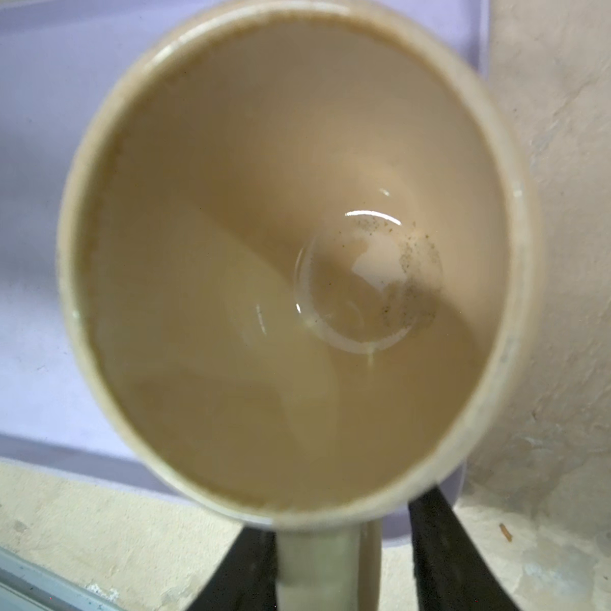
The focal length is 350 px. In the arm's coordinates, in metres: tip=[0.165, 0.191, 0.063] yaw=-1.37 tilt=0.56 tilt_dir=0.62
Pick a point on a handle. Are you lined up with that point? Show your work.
Handle: at (329, 561)
Spot straight below the gripper: (348, 497)
Gap right in the picture ≈ 0.004 m
Gap up in the picture ≈ 0.003 m
Picture right, in the arm's axes = (cos(yaw), sin(yaw)) = (cos(-1.37), sin(-1.37)) = (0.199, -0.980)
Picture up, in the arm's axes = (-sin(yaw), cos(yaw)) = (0.980, 0.199)
Move = gap right × picture right + gap up × picture up = 0.004 × (0.199, -0.980) + 0.003 × (0.980, 0.199) = (0.004, -0.003) m
Target = tip + move = (0.165, 0.191) + (0.004, -0.003) = (0.169, 0.188) m
Length of the move = √(0.004² + (-0.003)²) = 0.005 m
Lined up (within 0.02 m)? 0.005 < 0.02, so yes
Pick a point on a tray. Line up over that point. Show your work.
Tray: at (17, 68)
Spot straight below the gripper: (348, 497)
Gap right in the picture ≈ -0.199 m
Gap up in the picture ≈ 0.175 m
Picture right, in the arm's axes = (cos(yaw), sin(yaw)) = (cos(-1.37), sin(-1.37)) = (0.199, -0.980)
Picture up, in the arm's axes = (-sin(yaw), cos(yaw)) = (0.980, 0.199)
Move = gap right × picture right + gap up × picture up = -0.199 × (0.199, -0.980) + 0.175 × (0.980, 0.199) = (0.132, 0.230) m
Target = tip + move = (0.165, 0.191) + (0.132, 0.230) = (0.297, 0.421) m
Length of the move = √(0.132² + 0.230²) = 0.265 m
Lined up already (within 0.02 m)? 0.265 ≥ 0.02, so no
